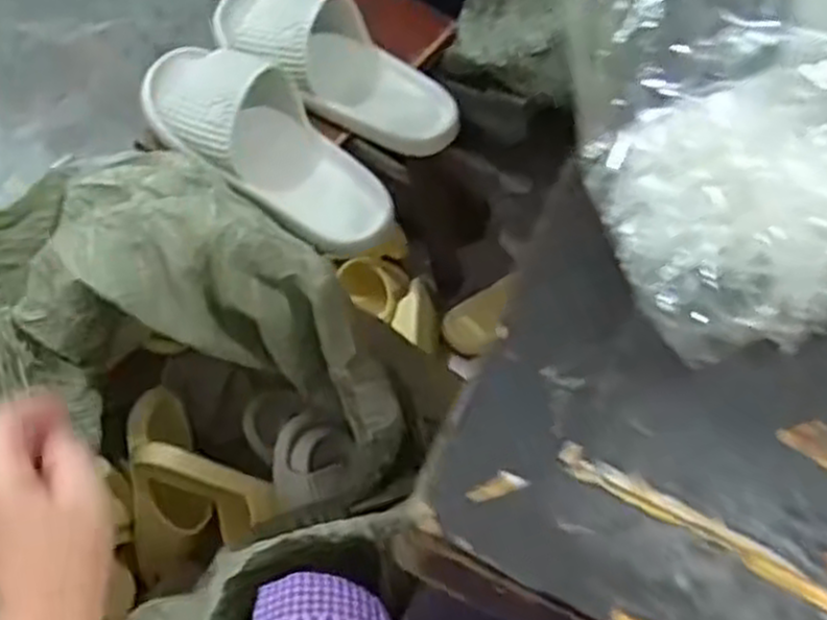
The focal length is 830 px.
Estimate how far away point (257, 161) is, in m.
0.725
